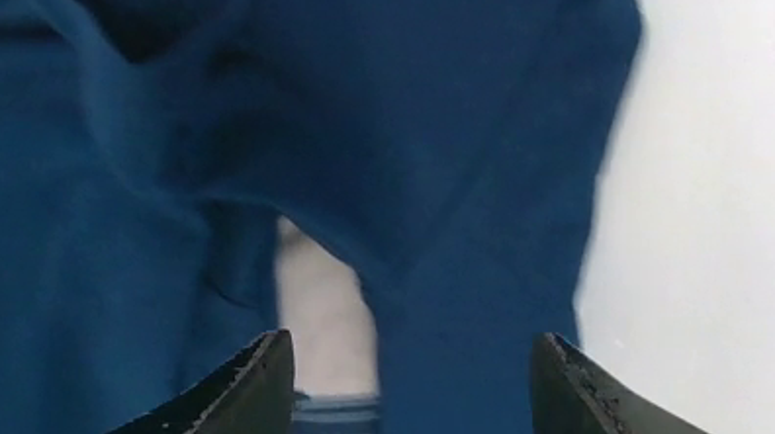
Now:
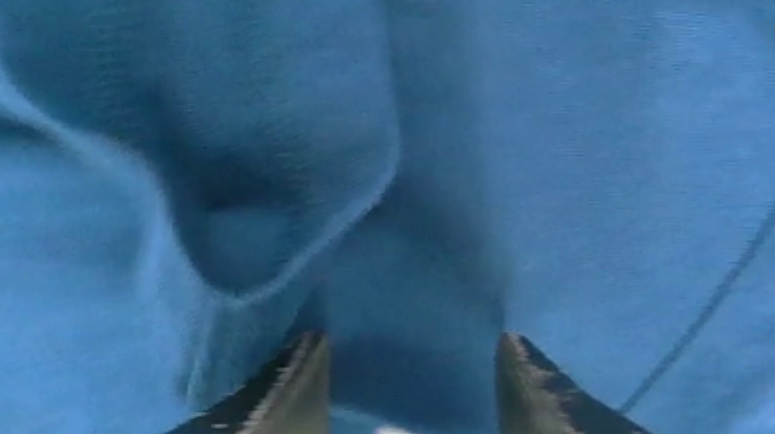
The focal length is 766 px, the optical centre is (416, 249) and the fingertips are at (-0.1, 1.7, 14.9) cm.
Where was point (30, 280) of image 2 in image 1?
[13, 141]
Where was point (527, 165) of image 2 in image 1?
[348, 22]
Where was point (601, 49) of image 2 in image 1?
out of view
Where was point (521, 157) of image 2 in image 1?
[343, 16]
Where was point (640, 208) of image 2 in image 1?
[437, 51]
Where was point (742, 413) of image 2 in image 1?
[538, 199]
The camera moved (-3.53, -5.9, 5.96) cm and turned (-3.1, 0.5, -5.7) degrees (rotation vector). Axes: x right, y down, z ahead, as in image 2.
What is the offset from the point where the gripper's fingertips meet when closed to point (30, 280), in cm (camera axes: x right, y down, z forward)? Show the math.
Match in image 1: (13, 141)
Lens distortion: small
Corrected for the turn = (13, 141) rotated by (3.1, -0.5, 5.7) degrees = (15, 57)
Shift in y = 57 - 280 = -223 px
Pixels from centre = 57 - 249 = -192 px
Depth = (focal length · move down - pixels from centre · move ahead) / shift = (766 · (-5.9) - (-192) · 5.96) / (-223) = (-4519.4 - (-1144.32)) / (-223) = -3375.08 / (-223) = 15.1 cm
Right of the camera = (x - centre x) · depth / focal length = (30 - 416) · 15.1 / 766 = -7.6 cm
Down from the camera = (y - centre y) · depth / focal length = (280 - 249) · 15.1 / 766 = 0.6 cm
From the fingertips = (right, down, depth) - fingertips = (-7.6, 0.6, 15.1) - (-0.1, 1.7, 14.9) = (-7.5, -1.1, 0.2) cm
Between the fingers? no
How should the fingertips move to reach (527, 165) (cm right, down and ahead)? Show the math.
Match in image 1: (348, 22)
Lens distortion: small
Corrected for the turn = (348, 22) rotated by (3.1, -0.5, 5.7) degrees = (365, -30)
Shift in y = -30 - 165 = -195 px
Pixels from centre = -30 - 249 = -279 px
Depth = (focal length · move down - pixels from centre · move ahead) / shift = (766 · (-5.9) - (-279) · 5.96) / (-195) = (-4519.4 - (-1662.84)) / (-195) = -2856.56 / (-195) = 14.6 cm
Right of the camera = (x - centre x) · depth / focal length = (527 - 416) · 14.6 / 766 = 2.1 cm
Down from the camera = (y - centre y) · depth / focal length = (165 - 249) · 14.6 / 766 = -1.6 cm
From the fingertips = (right, down, depth) - fingertips = (2.1, -1.6, 14.6) - (-0.1, 1.7, 14.9) = (2.2, -3.3, -0.3) cm
Between the fingers? no
